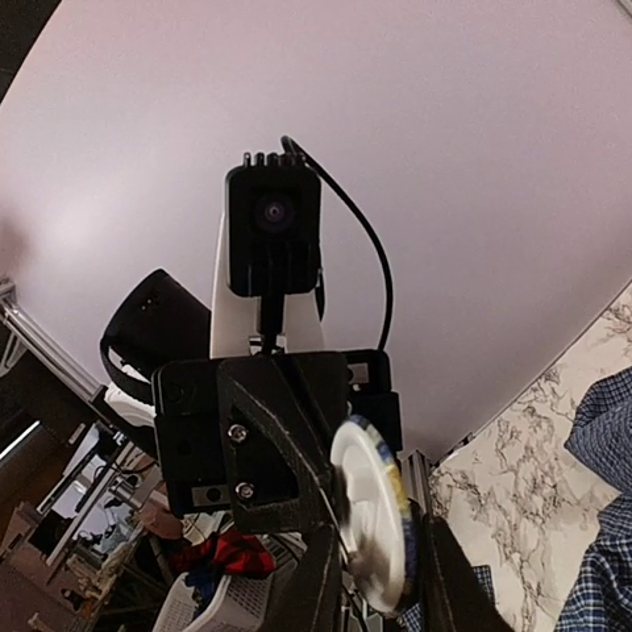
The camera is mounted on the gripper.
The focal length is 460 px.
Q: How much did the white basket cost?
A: The photo can't show what the basket cost.
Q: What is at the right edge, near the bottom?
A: Dark blue checked fabric
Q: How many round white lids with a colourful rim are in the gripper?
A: There is one.
